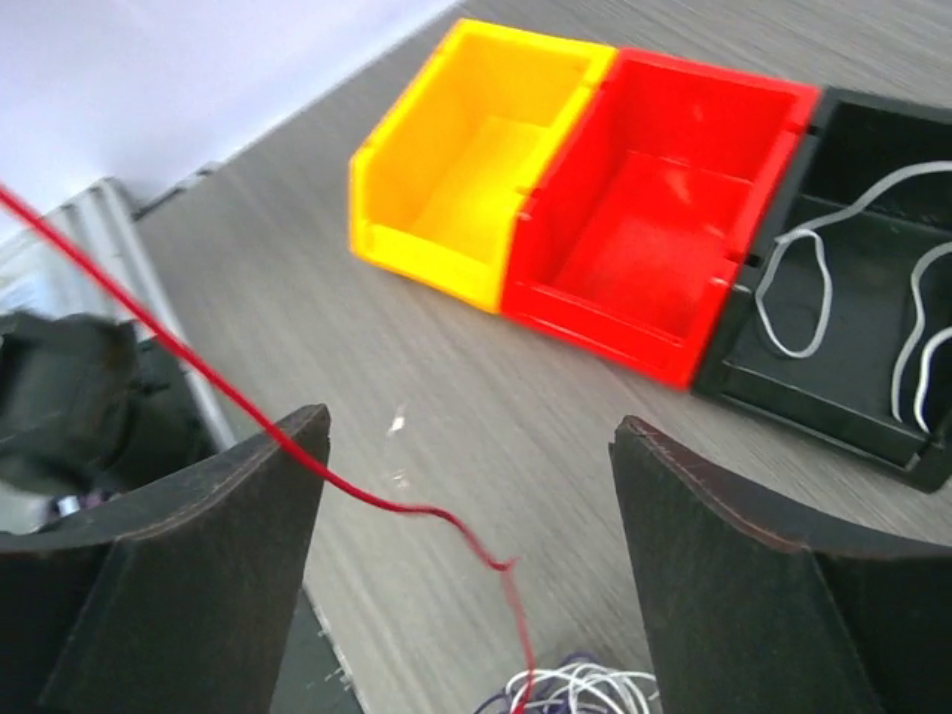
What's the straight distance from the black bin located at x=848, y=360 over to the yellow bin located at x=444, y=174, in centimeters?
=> Approx. 29.7 cm
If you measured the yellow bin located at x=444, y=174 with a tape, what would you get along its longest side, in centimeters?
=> Approx. 18.4 cm
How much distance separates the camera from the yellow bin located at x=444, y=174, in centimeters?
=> Approx. 44.1 cm
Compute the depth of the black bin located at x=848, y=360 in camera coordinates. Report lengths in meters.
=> Approx. 0.326 m
